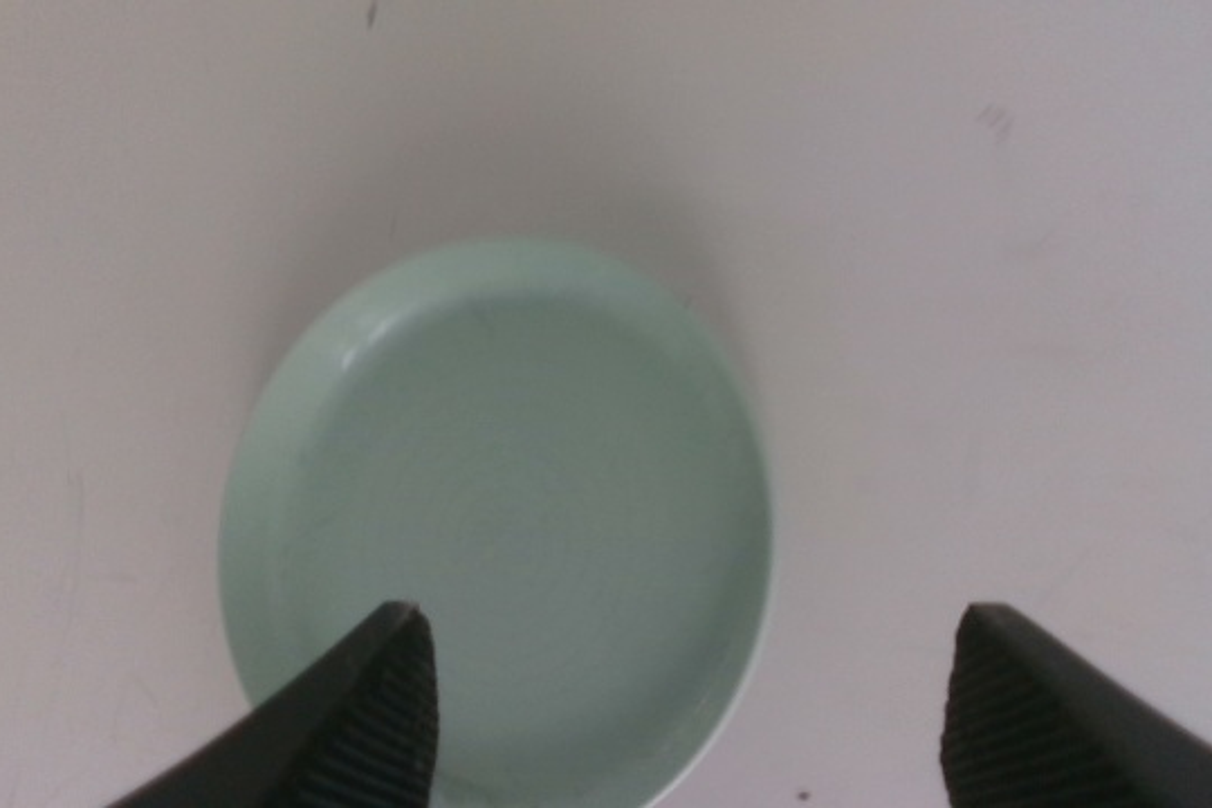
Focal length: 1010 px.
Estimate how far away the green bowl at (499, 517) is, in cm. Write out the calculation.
Real size ≈ 18.0 cm
Opposite edges: (221, 522), (770, 522)
Size in pixels = 770 − 221 = 549 px
Depth = focal length × real size / size in pixels = 1010 × 18.0 / 549 = 33.1 cm
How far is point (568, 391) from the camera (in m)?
0.324
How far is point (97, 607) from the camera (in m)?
0.370
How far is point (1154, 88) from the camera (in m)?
0.293
